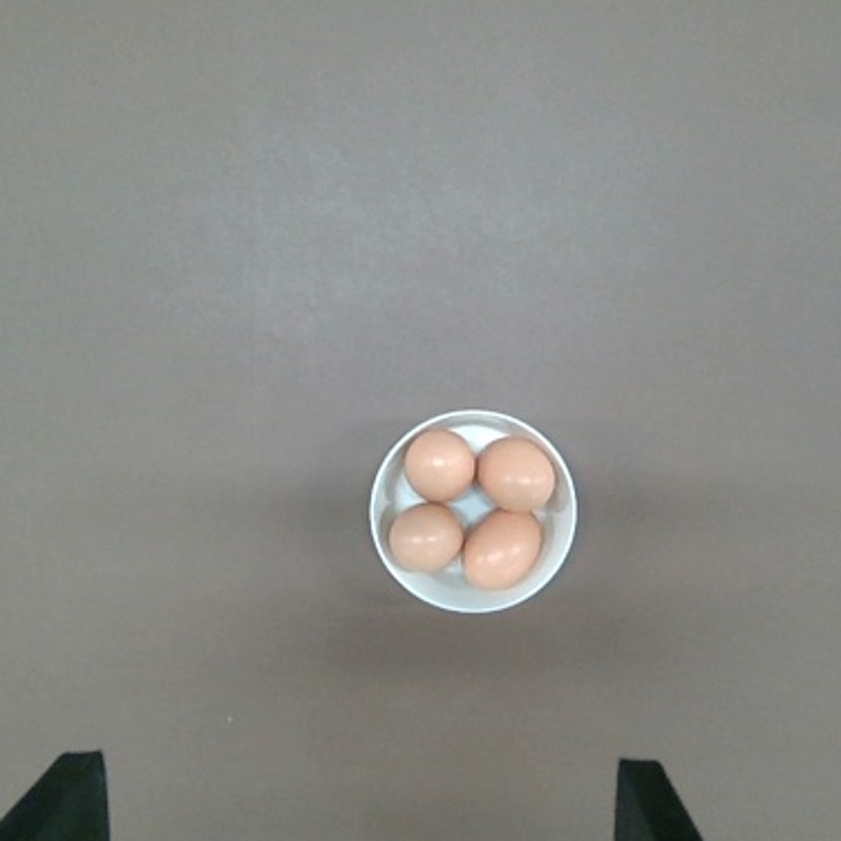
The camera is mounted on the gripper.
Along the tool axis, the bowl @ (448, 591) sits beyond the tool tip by 13.7 inches.
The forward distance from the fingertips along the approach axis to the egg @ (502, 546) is 13.3 inches.
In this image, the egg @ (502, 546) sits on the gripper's right.
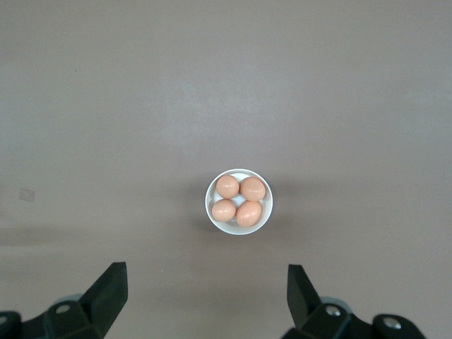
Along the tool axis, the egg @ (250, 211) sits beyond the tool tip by 12.6 inches.
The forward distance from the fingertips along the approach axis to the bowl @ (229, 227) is 12.8 inches.
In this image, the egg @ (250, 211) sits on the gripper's right.
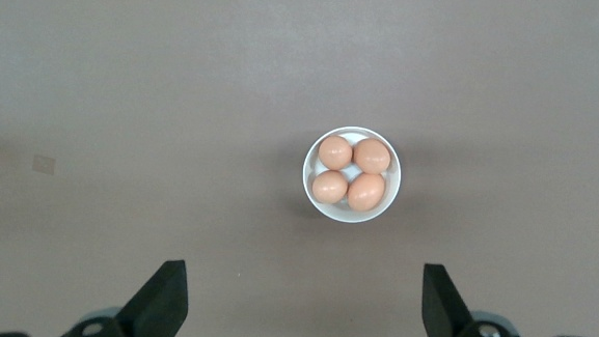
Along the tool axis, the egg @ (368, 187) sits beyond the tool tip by 12.8 inches.
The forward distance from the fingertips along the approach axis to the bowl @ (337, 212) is 13.0 inches.
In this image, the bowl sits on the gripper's right.
